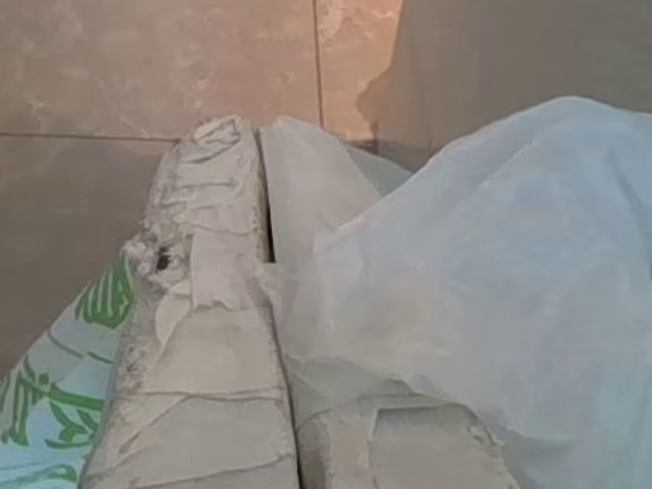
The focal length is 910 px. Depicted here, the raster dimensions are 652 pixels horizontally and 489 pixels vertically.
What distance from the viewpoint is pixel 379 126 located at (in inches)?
41.09

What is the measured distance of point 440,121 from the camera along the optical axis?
0.750 m

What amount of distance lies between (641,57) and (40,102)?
81.4 cm

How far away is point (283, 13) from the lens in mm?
1214

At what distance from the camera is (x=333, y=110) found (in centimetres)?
109.0

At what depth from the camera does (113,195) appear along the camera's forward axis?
0.967 metres

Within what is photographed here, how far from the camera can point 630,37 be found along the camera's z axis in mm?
410

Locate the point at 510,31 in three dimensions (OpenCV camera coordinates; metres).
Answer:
(0.110, -0.131, 0.576)

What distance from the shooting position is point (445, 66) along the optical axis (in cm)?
74.3

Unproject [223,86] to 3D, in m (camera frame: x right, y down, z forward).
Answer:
(-0.127, -0.194, 1.102)

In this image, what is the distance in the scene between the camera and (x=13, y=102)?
104.9 centimetres

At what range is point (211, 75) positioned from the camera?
3.662 feet

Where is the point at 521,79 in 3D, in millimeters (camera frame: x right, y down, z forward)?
(111, -97, 550)
